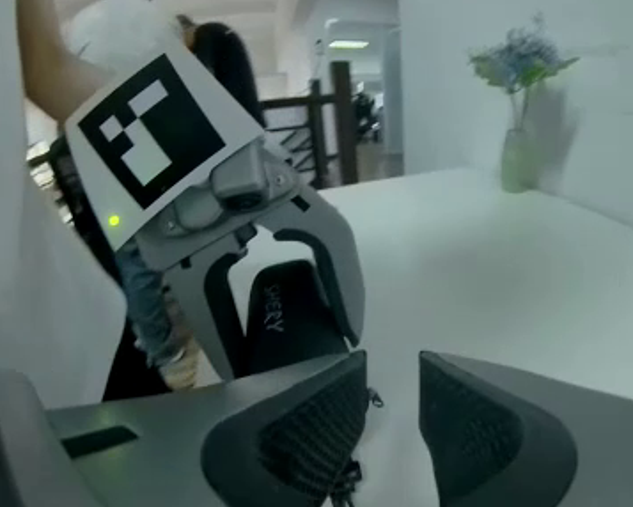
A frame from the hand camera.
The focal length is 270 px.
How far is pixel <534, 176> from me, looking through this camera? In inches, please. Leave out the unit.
16.5
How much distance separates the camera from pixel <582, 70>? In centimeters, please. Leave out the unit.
24.0
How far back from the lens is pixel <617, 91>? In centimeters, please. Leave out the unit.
19.4
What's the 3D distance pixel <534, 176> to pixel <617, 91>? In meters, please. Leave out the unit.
0.241
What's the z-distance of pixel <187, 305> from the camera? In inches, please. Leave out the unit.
6.4
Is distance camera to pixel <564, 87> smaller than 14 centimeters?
Nope.
